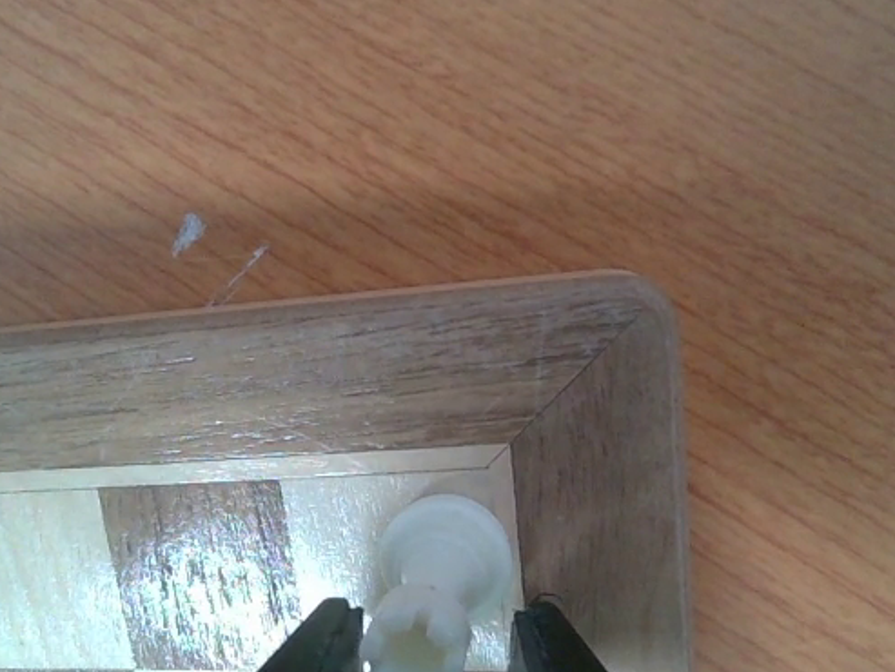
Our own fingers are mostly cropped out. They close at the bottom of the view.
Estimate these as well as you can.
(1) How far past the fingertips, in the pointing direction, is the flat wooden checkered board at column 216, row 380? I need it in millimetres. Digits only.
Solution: 19
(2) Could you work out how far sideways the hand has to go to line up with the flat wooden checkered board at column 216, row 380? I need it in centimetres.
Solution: left: 3.2
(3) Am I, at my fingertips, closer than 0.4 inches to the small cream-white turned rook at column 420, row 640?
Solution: No.
